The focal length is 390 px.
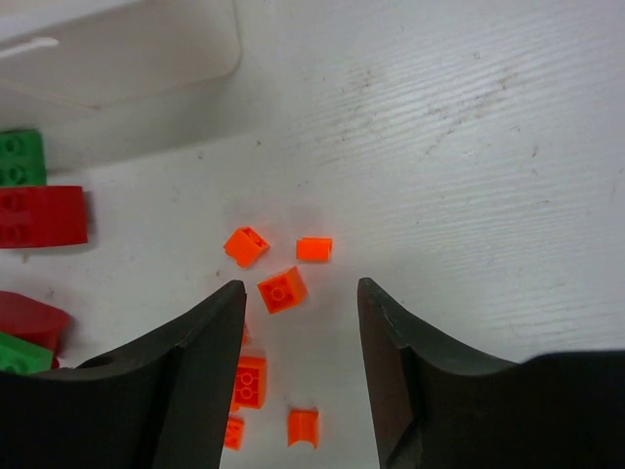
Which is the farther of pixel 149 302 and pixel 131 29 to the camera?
pixel 149 302

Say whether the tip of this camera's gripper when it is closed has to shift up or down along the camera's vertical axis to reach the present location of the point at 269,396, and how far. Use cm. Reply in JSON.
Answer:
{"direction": "down", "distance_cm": 6.9}

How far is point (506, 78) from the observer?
0.179m

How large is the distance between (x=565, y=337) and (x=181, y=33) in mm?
215

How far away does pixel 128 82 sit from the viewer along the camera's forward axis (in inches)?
7.01

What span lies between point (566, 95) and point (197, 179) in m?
0.185

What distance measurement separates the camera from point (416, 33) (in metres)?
0.183

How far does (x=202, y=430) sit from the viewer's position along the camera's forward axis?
0.305 ft

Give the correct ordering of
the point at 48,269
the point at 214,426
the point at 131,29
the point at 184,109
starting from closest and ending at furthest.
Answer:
1. the point at 214,426
2. the point at 131,29
3. the point at 184,109
4. the point at 48,269

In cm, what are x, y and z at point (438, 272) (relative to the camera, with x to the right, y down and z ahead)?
(6.2, 1.7, 19.2)

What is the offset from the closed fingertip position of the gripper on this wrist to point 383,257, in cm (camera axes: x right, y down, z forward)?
(4.0, -0.9, 4.7)

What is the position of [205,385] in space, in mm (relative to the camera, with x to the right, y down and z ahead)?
(-27, 37, 96)

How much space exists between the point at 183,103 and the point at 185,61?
0.139ft

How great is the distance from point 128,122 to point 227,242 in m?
0.090

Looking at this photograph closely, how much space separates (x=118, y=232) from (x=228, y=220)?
6.6 centimetres

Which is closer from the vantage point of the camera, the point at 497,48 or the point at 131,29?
the point at 131,29

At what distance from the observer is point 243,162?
0.203 meters

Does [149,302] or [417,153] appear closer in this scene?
[417,153]

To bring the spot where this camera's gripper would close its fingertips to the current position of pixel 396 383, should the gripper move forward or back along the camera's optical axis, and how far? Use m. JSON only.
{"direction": "back", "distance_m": 0.072}

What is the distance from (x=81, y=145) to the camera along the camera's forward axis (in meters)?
0.217

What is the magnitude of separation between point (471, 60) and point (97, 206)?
0.212 metres

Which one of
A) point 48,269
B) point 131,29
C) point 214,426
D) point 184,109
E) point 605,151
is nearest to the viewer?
point 214,426

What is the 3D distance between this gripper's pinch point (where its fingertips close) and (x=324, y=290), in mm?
55

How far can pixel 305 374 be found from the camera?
209 millimetres

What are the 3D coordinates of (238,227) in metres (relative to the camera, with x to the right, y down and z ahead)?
(-0.040, -0.005, 0.207)

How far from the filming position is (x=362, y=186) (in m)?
0.194

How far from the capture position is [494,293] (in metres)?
0.189
